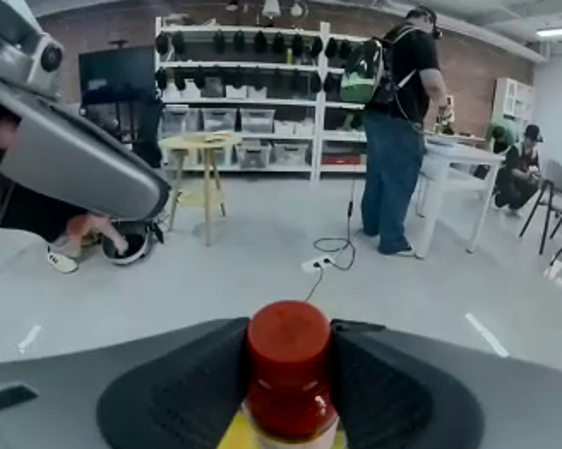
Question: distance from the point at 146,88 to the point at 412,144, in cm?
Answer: ~321.7 cm

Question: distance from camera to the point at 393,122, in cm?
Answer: ~137.6 cm

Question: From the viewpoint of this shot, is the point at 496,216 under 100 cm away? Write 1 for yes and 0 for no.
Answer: 0

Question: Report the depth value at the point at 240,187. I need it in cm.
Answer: ~296.3 cm

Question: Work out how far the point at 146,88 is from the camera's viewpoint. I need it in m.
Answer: ~2.864 m

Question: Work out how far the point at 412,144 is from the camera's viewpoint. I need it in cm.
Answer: ~139.8 cm

